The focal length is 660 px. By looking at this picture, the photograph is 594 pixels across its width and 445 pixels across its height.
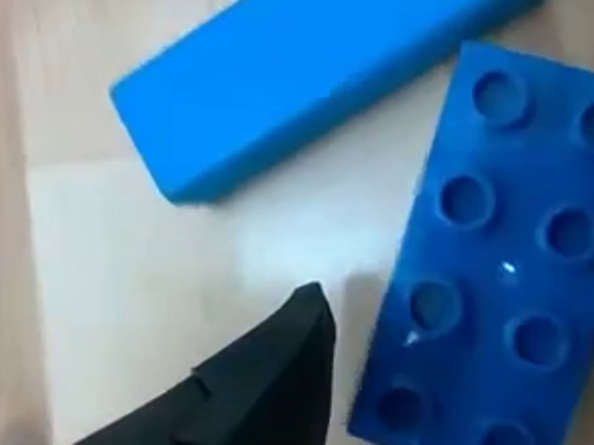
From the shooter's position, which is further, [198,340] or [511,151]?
[198,340]

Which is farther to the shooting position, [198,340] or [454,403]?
[198,340]

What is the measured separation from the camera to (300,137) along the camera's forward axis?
118mm

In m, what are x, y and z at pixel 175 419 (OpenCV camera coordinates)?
(-0.011, 0.019, 0.067)

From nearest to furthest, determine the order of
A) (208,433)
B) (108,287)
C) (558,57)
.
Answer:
(208,433) < (558,57) < (108,287)

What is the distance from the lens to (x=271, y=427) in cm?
7.3

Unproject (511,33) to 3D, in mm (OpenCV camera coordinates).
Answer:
(39, -34, 114)

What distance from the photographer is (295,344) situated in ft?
0.277

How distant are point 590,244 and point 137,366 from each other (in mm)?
89

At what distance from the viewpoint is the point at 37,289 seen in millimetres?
141

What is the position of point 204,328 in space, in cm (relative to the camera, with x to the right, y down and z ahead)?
(-1.7, 2.0, 13.1)

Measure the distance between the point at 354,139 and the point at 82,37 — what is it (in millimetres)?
60

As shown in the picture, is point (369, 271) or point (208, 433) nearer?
point (208, 433)

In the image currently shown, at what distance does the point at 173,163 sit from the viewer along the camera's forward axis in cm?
11.7

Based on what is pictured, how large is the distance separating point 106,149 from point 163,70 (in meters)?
0.027

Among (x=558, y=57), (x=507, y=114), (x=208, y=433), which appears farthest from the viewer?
(x=558, y=57)

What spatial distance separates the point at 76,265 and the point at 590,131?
0.331 ft

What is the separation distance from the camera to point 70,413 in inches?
5.45

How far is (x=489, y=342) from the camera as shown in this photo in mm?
91

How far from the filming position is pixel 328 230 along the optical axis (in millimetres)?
124

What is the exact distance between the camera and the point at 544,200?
0.292ft

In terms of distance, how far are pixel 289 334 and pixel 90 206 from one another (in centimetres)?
6.7

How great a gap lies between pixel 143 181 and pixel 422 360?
0.227 ft
